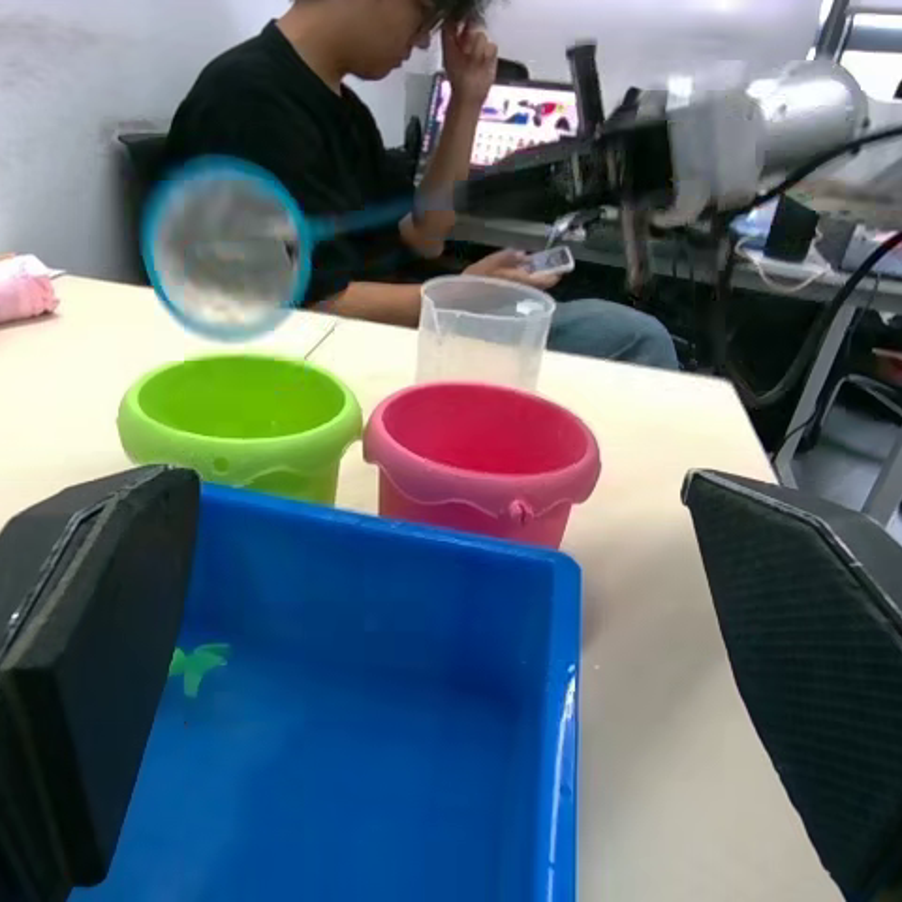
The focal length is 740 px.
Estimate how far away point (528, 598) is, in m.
0.30
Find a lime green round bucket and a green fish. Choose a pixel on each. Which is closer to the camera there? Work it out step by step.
Lime green round bucket: at (250, 421), depth ≈ 44.4 cm
Green fish: at (192, 666), depth ≈ 32.0 cm
Comparison: 32.0 < 44.4
Closer to the camera: green fish
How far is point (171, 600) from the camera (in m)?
0.09
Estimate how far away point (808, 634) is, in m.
0.07
